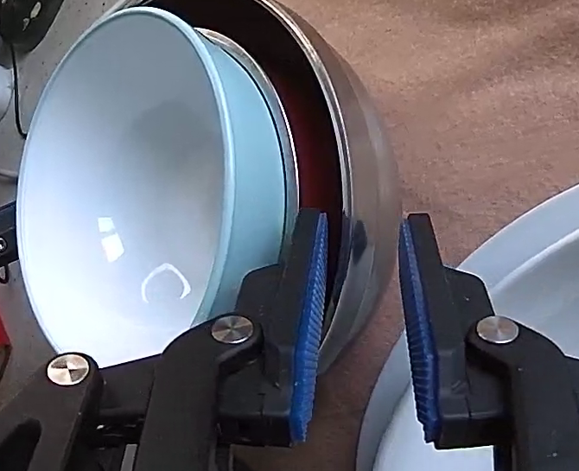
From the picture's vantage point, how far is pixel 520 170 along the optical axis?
15.8cm

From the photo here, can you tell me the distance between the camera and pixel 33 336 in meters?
0.384

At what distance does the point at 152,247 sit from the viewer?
0.178 m

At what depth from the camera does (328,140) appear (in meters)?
0.123

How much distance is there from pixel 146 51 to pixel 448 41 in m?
0.103

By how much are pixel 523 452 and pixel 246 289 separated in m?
0.059

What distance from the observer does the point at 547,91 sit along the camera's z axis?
15.2 centimetres

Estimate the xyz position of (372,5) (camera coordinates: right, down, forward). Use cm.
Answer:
(3.2, -8.8, 19.0)

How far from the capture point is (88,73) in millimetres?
163

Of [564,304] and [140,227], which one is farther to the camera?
[140,227]

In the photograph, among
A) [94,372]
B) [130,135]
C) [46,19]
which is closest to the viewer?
[94,372]

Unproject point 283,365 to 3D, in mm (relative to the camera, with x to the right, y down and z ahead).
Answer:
(-1, 21, 83)

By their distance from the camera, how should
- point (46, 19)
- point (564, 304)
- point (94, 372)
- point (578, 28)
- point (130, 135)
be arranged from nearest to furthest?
point (94, 372)
point (564, 304)
point (578, 28)
point (130, 135)
point (46, 19)

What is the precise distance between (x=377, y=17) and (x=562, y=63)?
74mm

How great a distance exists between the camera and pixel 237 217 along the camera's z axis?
0.112 meters

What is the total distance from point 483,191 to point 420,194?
0.023m

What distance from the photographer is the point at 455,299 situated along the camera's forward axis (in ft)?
0.300

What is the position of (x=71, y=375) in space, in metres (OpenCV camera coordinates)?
(-0.035, 0.024, 0.079)

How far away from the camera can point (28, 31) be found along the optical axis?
404 mm

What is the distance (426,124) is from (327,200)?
0.072 metres

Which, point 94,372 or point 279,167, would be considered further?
point 279,167

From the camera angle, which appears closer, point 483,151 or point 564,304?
point 564,304

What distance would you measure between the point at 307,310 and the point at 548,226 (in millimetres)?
74
